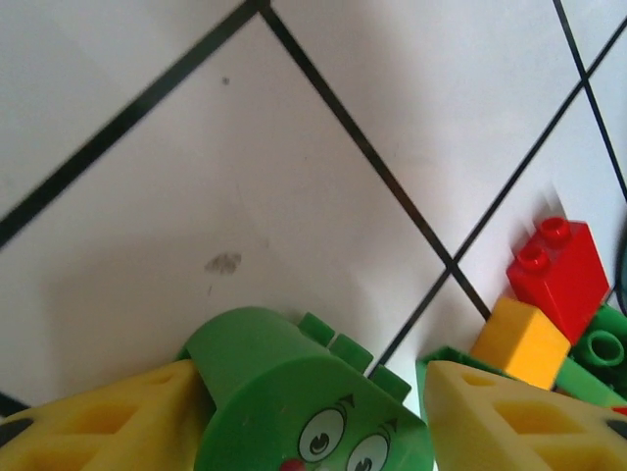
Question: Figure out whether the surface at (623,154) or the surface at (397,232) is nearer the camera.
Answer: surface at (397,232)

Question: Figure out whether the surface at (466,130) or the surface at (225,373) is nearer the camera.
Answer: surface at (225,373)

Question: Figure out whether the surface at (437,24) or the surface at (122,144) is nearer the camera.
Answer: surface at (122,144)

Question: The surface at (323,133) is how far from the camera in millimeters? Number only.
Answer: 103

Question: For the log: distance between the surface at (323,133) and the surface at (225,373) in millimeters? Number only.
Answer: 64

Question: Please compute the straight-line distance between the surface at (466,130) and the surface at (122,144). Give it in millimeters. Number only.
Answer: 104

